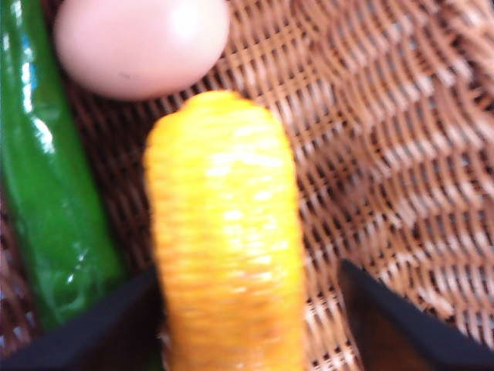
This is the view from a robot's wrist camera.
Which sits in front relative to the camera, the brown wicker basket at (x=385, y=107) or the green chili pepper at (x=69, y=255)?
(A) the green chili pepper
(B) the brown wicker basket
(A) the green chili pepper
